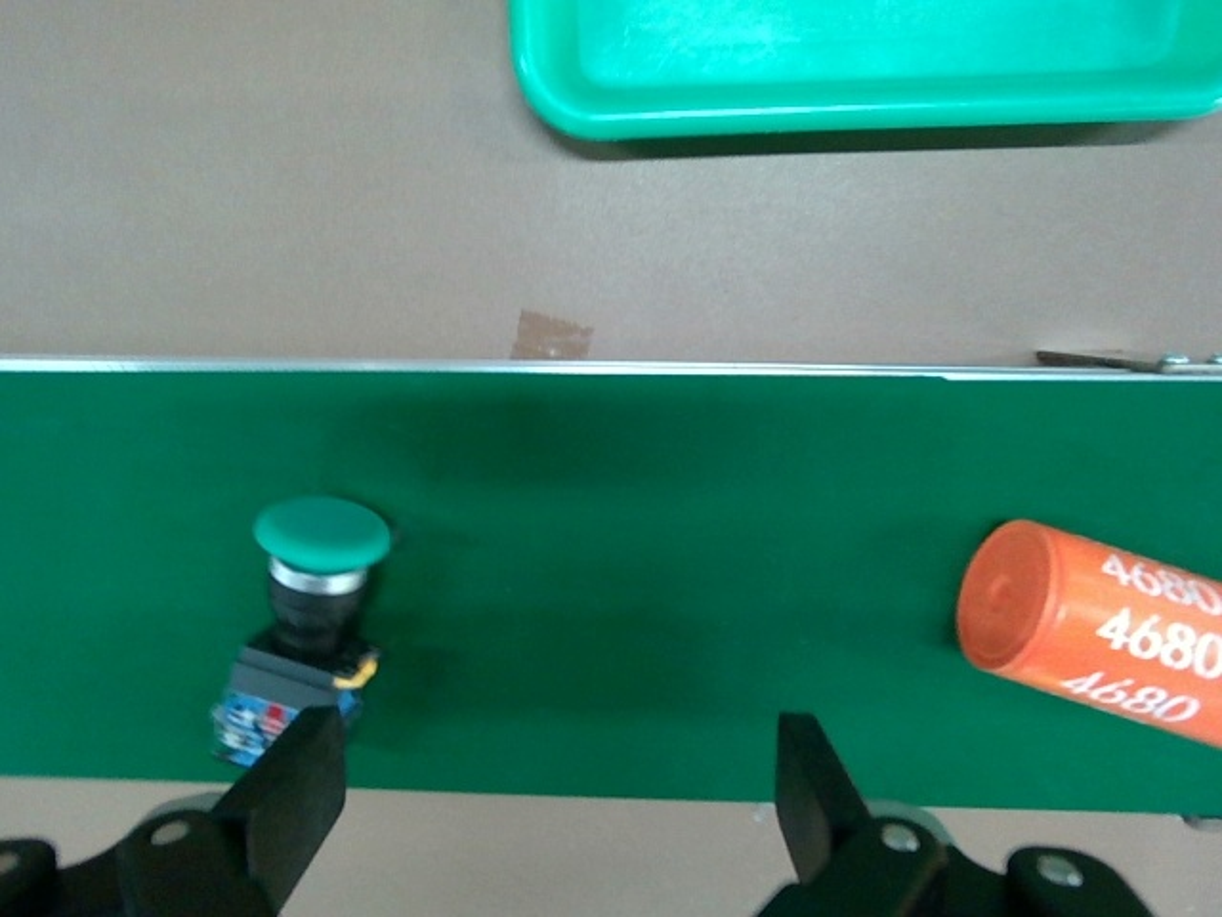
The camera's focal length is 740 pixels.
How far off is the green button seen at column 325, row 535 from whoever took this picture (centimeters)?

I'd say 22.7cm.

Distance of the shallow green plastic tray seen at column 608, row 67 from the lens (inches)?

Its depth is about 10.6in.

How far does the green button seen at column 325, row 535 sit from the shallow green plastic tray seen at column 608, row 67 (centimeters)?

The distance is about 19.2cm.

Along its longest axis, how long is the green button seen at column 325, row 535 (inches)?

I'd say 1.6in.

